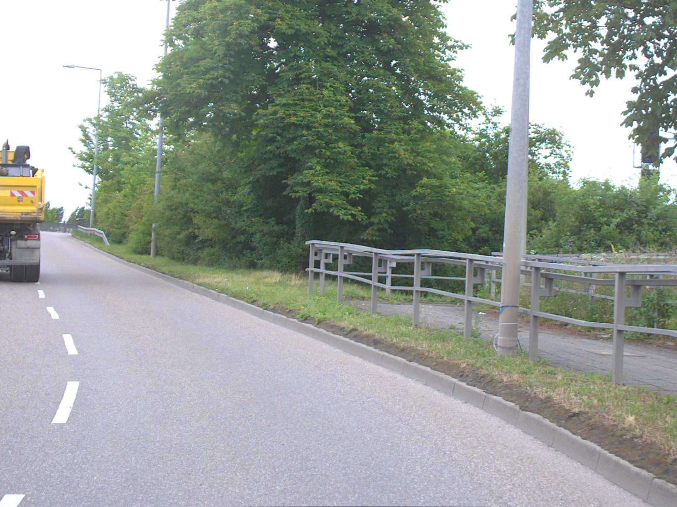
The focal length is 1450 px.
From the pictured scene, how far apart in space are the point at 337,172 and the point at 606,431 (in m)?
24.0

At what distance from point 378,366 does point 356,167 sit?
17.9m

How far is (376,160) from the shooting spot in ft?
131

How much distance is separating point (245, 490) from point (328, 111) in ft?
83.8

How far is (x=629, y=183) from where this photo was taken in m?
40.1

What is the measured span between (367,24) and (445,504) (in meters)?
27.9

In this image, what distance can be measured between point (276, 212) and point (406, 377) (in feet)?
79.1

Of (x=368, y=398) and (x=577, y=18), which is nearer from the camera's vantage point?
(x=368, y=398)

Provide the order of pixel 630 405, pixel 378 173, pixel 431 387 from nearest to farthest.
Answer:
pixel 630 405
pixel 431 387
pixel 378 173

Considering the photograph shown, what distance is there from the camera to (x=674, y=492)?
25.9 ft

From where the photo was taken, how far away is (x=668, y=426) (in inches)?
380

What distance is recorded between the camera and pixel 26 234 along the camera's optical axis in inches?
1362

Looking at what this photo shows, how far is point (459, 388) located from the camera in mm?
13310

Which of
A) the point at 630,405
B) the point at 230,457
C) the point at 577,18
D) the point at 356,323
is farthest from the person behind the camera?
the point at 577,18

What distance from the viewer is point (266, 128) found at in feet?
122

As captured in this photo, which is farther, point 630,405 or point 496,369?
point 496,369

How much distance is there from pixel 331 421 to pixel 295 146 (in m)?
22.4

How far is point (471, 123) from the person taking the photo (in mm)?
36017

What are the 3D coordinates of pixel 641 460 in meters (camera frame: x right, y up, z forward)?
(1.84, -1.25, 8.77)

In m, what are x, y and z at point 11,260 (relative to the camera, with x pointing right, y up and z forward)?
(-7.86, -0.15, 34.91)

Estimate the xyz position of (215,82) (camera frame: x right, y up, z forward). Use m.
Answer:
(-2.87, 3.97, 33.92)

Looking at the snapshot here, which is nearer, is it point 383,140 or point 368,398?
point 368,398

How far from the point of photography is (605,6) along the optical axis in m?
23.0
